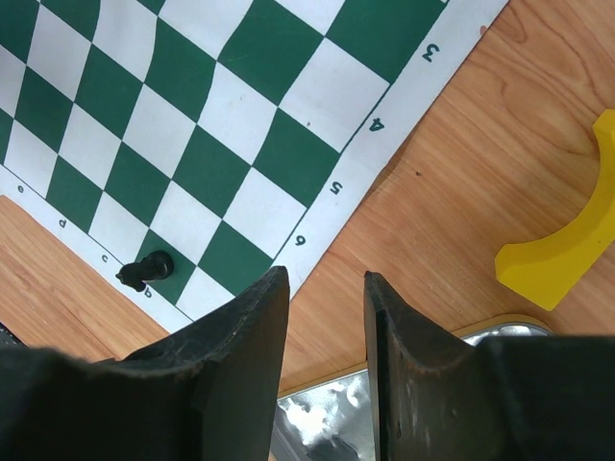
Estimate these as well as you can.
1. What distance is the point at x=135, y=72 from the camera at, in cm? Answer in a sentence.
From the viewpoint of this photo, the point at x=135, y=72 is 22 centimetres away.
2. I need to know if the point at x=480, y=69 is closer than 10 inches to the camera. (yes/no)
yes
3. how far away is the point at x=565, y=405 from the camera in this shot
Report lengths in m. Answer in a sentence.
Relative to the camera, the point at x=565, y=405 sits at a depth of 0.03 metres.
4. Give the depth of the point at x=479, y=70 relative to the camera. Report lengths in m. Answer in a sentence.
The point at x=479, y=70 appears at a camera distance of 0.16 metres.
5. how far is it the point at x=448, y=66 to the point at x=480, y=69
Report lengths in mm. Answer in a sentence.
A straight line from the point at x=448, y=66 to the point at x=480, y=69 would be 13 millimetres long.
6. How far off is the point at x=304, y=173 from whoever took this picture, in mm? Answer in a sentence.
In this image, the depth of the point at x=304, y=173 is roughly 204 millimetres.
